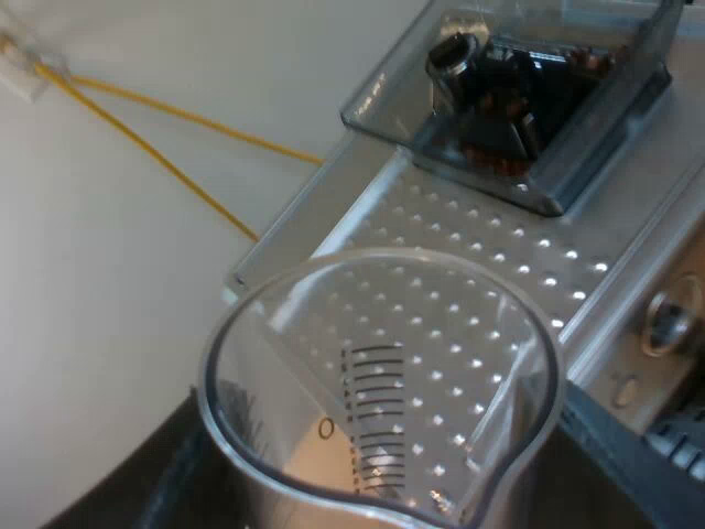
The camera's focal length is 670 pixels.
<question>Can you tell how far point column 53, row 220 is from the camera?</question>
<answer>99.8 centimeters</answer>
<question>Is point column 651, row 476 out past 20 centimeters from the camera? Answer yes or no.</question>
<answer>no</answer>
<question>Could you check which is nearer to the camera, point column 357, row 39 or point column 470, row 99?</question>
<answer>point column 470, row 99</answer>
